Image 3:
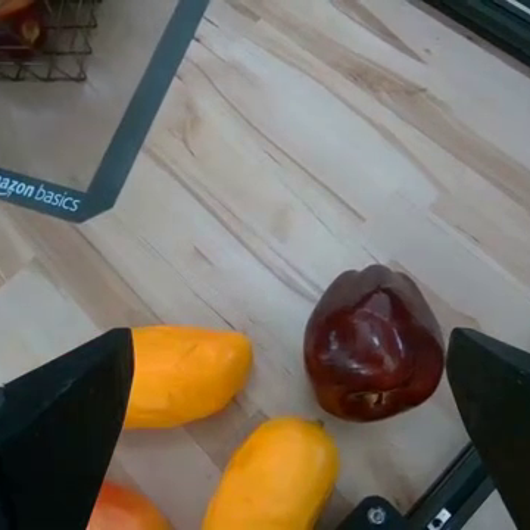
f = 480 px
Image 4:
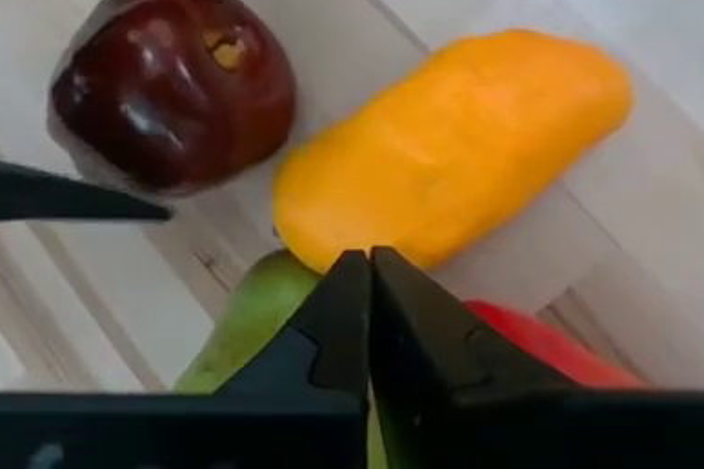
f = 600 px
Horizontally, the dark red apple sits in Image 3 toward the right.
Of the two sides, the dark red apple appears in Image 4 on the left.
